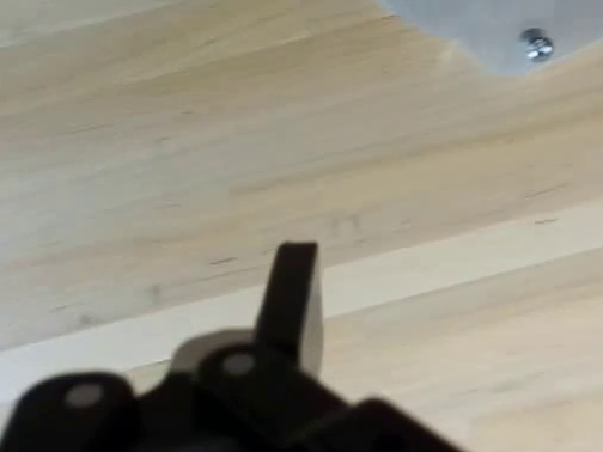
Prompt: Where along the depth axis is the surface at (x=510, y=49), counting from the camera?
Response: 42.8 cm

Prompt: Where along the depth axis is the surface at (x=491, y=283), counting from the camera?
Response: 51.7 cm

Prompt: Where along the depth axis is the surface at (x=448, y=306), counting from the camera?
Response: 52.4 cm

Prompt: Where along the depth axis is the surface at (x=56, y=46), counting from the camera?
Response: 44.2 cm

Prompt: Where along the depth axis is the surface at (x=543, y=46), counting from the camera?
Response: 42.7 cm

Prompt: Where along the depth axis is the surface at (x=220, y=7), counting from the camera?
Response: 43.4 cm

